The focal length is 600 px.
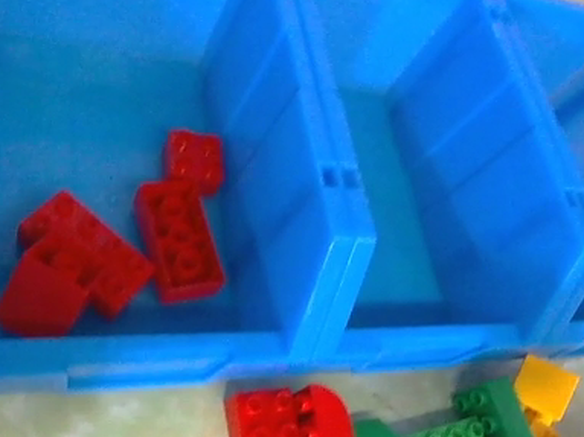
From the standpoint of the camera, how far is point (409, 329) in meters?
0.32

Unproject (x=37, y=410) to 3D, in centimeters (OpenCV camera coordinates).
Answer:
(-12.0, 9.0, 26.9)

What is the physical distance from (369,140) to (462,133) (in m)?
0.07

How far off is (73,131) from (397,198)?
0.734 feet

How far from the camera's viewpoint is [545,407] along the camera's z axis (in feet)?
1.15

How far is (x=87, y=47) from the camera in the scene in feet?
1.24

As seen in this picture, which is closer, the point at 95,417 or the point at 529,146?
the point at 95,417

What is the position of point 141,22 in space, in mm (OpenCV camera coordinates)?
(-93, -120, 374)

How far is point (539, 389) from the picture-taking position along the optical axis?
35.5cm

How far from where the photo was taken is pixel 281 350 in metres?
0.28

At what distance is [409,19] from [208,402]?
28.5 centimetres

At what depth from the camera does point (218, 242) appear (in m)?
0.35

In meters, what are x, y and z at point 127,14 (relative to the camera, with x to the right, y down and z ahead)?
(-0.100, -0.123, 0.367)

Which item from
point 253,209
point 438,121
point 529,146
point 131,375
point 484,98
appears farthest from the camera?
point 438,121

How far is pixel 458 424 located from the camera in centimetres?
34.1

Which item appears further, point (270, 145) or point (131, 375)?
point (270, 145)

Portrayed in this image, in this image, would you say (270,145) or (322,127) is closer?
(322,127)

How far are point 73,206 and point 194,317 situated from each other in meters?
0.09

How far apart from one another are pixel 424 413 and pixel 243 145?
0.19 m

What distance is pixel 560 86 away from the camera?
0.51 metres

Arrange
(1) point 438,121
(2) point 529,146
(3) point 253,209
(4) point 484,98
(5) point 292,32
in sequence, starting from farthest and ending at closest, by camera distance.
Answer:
(1) point 438,121 → (4) point 484,98 → (2) point 529,146 → (3) point 253,209 → (5) point 292,32

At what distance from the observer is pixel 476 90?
0.40 metres

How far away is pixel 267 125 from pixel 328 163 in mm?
58
